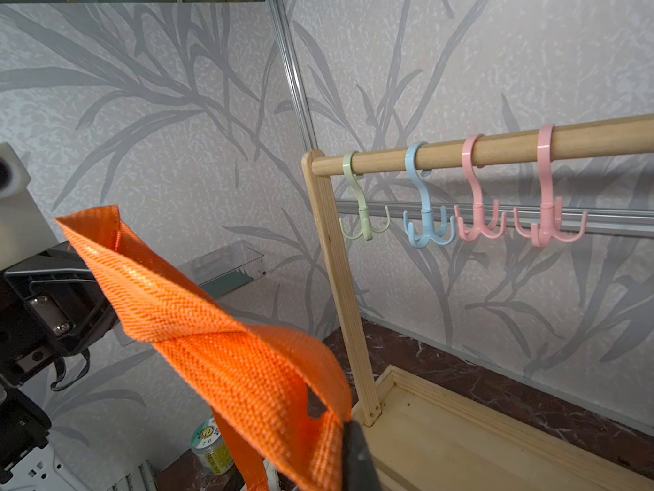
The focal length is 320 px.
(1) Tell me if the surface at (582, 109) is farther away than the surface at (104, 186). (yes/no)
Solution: no
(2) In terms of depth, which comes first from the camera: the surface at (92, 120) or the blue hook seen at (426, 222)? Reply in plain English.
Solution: That would be the blue hook seen at (426, 222).
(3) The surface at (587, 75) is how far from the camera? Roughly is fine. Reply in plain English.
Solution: Depth: 475 mm.
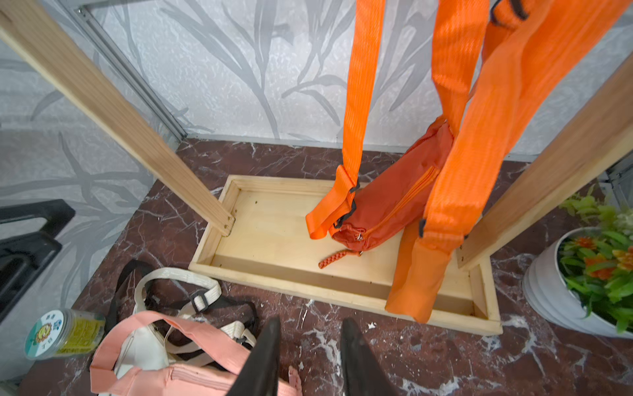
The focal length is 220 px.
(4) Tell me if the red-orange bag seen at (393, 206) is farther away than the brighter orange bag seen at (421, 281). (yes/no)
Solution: yes
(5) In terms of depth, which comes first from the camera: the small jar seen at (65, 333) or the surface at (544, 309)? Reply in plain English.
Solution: That would be the surface at (544, 309).
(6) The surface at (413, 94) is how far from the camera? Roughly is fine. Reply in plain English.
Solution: Depth: 498 mm.
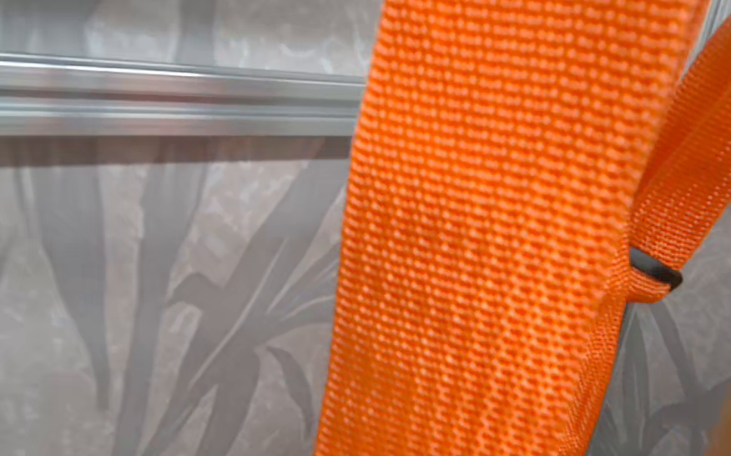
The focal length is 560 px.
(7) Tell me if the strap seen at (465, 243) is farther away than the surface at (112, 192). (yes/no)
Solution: no
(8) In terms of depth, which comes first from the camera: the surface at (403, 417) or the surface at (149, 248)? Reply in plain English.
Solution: That would be the surface at (403, 417).
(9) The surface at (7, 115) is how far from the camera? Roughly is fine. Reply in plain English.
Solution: Depth: 268 mm.
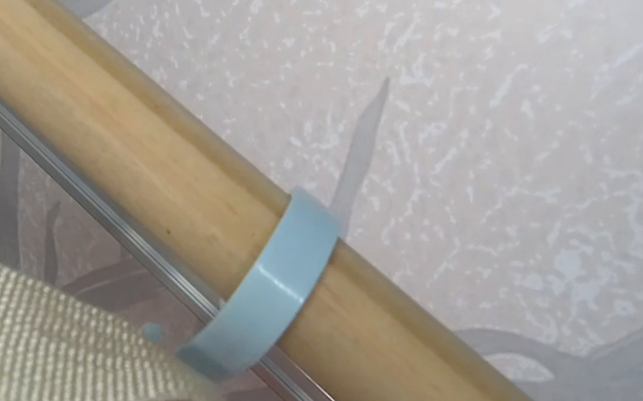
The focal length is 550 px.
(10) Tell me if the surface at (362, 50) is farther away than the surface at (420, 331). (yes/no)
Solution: yes
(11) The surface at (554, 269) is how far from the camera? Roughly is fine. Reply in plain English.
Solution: Depth: 425 mm.
